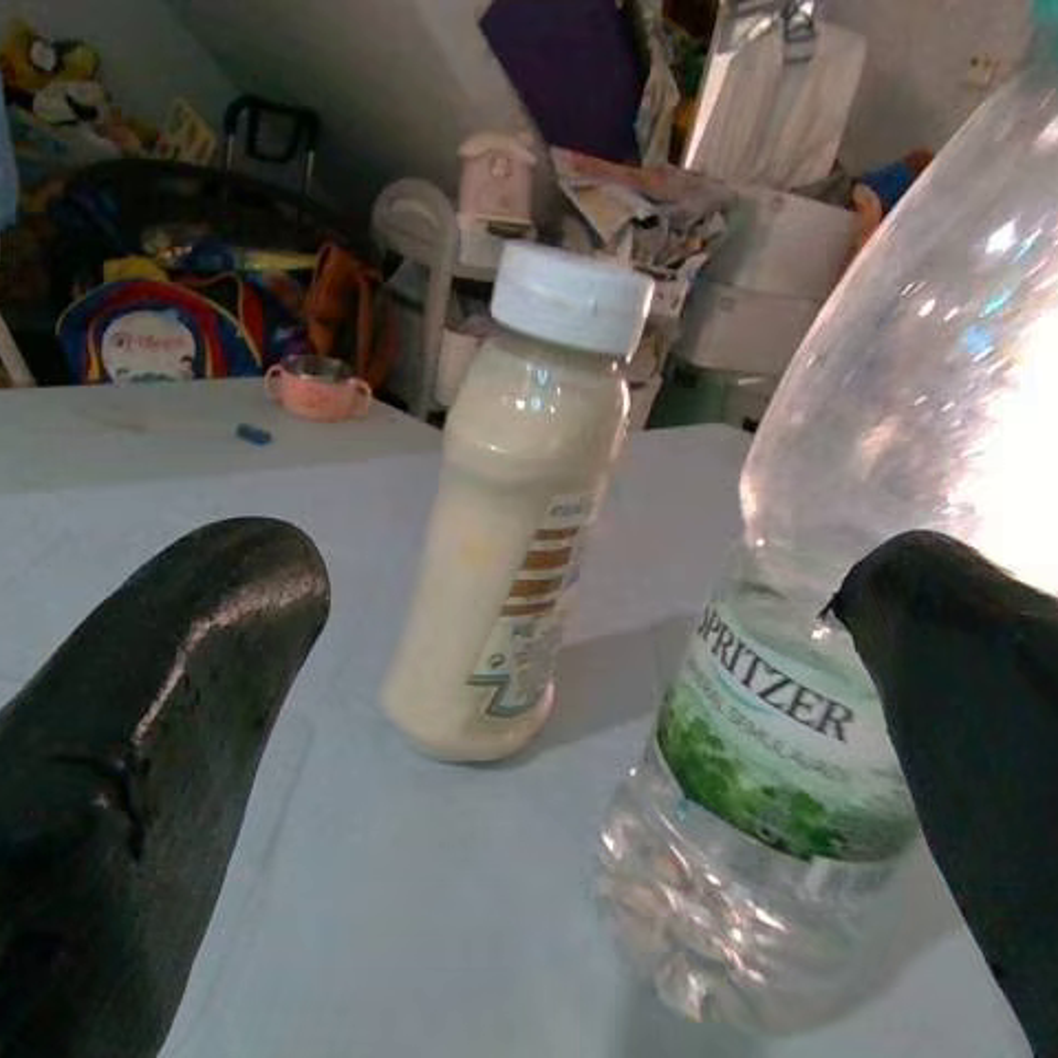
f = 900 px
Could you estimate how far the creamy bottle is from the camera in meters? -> I'd estimate 0.218 m.
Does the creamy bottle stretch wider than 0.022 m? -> Yes
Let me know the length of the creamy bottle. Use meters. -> 0.135 m end to end.
